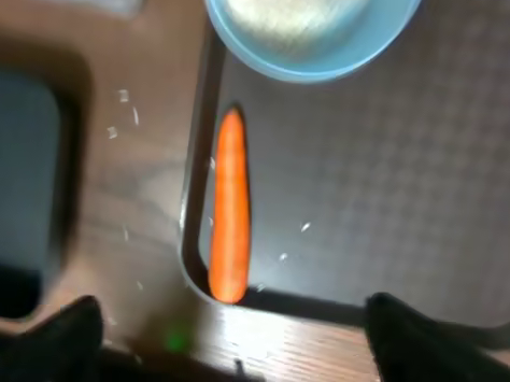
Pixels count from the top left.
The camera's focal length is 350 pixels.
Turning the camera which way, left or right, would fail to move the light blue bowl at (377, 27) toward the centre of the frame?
left
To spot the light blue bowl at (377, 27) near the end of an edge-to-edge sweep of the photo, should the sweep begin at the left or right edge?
left
